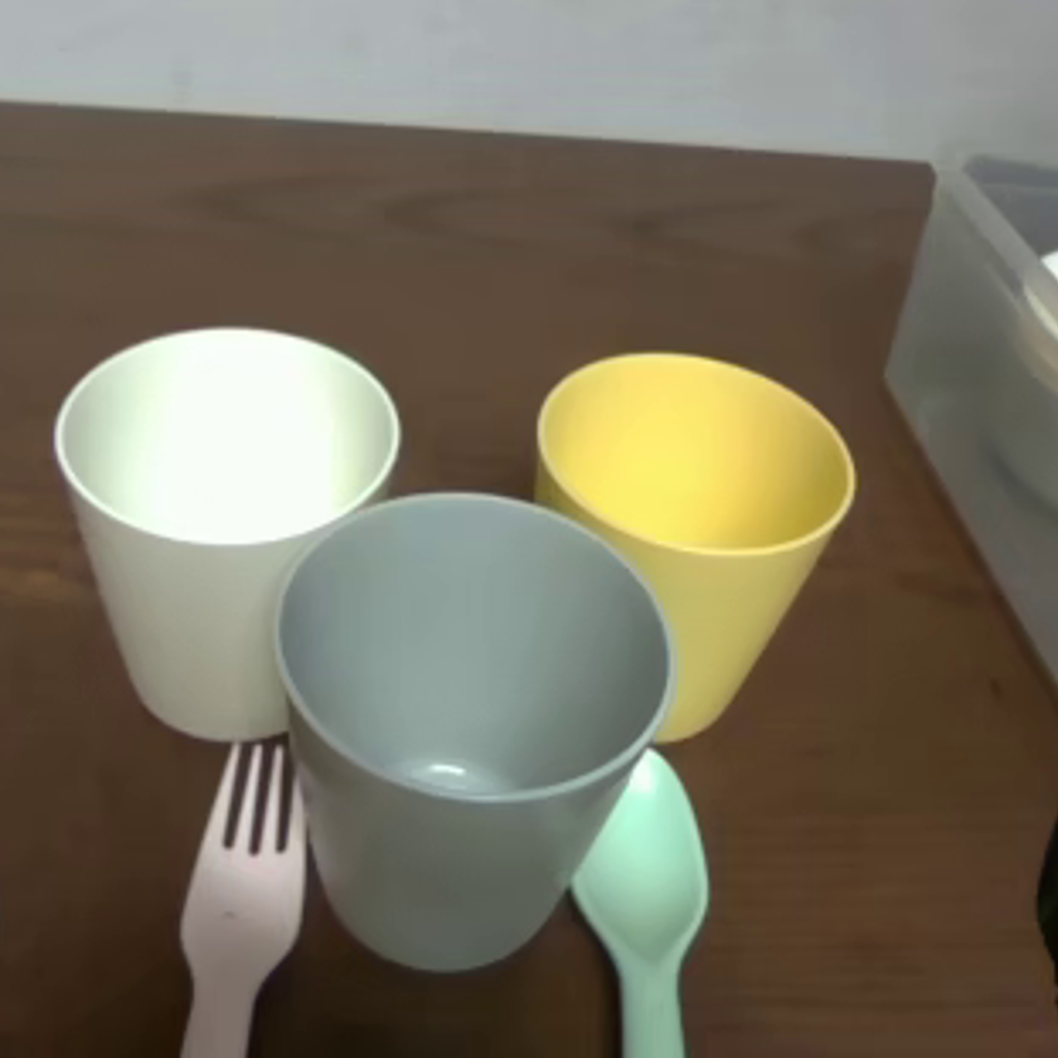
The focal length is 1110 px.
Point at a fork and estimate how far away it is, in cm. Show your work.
Location: (246, 875)
Edges: (191, 891), (301, 913)
Size in pixels = √((301 − 191)² + (913 − 891)²) = 112 px
Real size ≈ 2.5 cm
Distance from the camera = focal length × real size / size in pixels = 1110 × 2.5 / 112 = 24.8 cm
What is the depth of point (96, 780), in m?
0.27
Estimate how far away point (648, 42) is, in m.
0.58
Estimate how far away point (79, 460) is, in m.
0.25
